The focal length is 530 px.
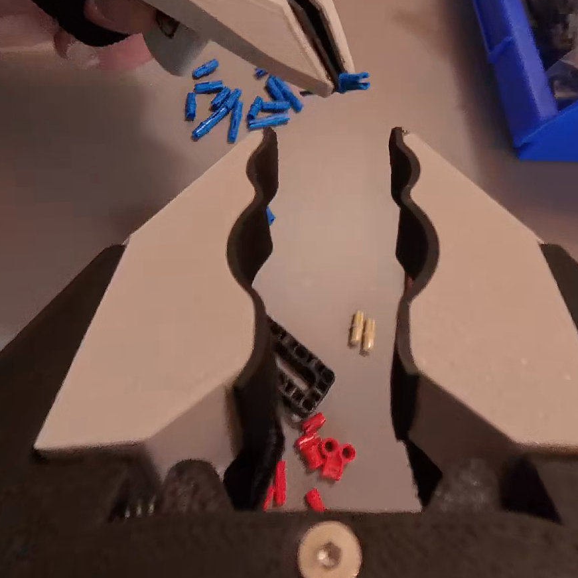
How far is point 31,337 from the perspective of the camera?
8.2 centimetres

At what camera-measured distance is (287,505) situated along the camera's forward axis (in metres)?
0.25

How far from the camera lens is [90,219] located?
26.2 cm

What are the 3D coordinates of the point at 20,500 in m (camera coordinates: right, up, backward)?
(-0.028, -0.021, -0.065)

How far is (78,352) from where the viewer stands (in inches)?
3.11

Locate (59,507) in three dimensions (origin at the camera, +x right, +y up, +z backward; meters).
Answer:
(-0.024, -0.022, -0.065)

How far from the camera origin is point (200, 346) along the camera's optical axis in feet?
0.26

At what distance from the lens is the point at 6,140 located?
0.27 m

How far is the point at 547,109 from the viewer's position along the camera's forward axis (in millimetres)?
268

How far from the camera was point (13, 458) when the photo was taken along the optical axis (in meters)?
0.07

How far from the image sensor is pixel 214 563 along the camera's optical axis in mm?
55
